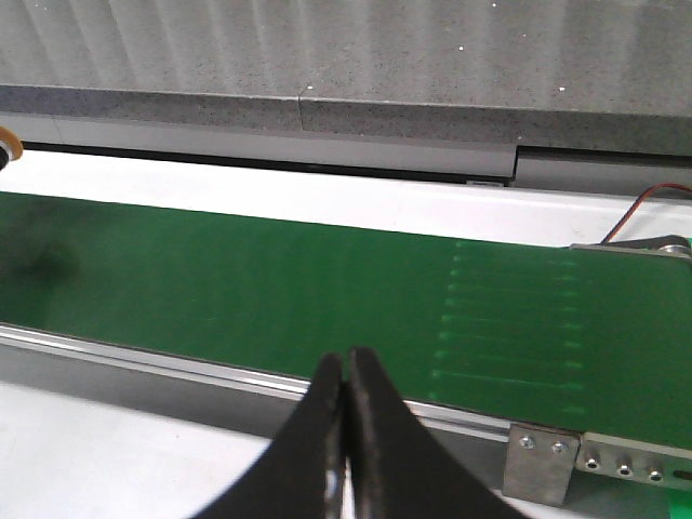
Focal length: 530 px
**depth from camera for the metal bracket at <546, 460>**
around 28.4 cm

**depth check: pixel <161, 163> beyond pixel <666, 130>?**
yep

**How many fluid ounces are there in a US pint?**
There are 16 US fluid ounces in a US pint.

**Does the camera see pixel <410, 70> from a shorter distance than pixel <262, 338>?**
nope

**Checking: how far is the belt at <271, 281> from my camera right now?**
around 37.9 cm

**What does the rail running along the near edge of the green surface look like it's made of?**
It looks like it's made of silvery metal, perhaps aluminium.

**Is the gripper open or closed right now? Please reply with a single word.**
Closed

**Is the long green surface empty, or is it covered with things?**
It's almost entirely empty, with nothing resting on most of it.

